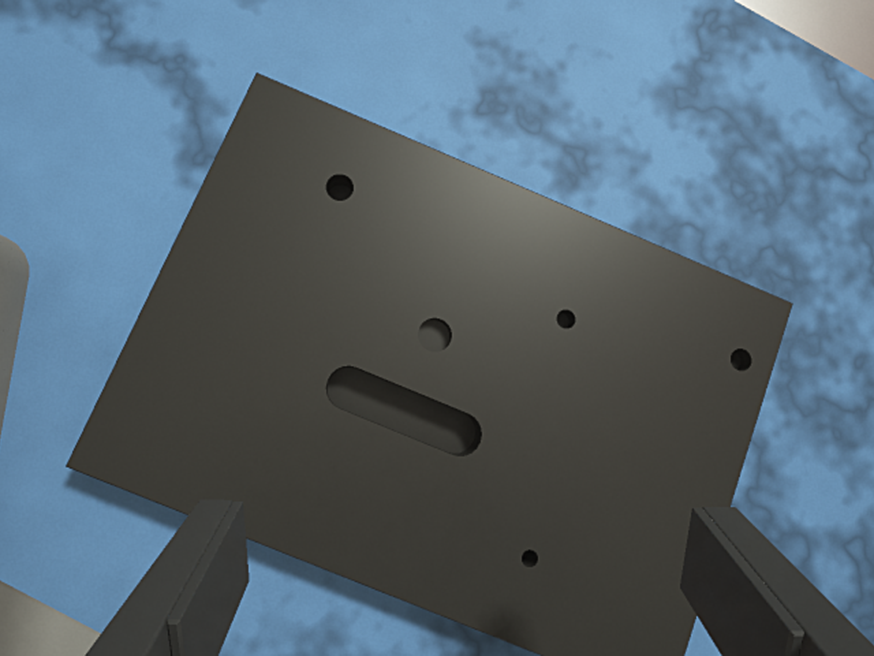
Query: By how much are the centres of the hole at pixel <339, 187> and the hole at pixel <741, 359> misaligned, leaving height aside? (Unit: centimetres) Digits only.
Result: 15
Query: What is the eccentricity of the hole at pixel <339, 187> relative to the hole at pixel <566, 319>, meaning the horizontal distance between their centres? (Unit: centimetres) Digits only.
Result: 9
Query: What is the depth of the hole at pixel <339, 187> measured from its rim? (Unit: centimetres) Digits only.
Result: 1
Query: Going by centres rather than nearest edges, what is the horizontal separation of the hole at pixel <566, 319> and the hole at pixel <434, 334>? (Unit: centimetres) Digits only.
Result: 4
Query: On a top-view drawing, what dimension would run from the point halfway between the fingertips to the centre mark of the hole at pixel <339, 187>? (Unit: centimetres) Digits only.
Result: 10
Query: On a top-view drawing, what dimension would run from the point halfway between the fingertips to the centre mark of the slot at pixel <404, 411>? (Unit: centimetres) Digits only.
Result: 3
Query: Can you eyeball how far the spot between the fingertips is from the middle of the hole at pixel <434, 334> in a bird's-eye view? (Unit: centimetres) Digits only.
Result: 5
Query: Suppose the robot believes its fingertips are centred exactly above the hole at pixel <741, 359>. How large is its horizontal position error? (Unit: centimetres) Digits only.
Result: 11
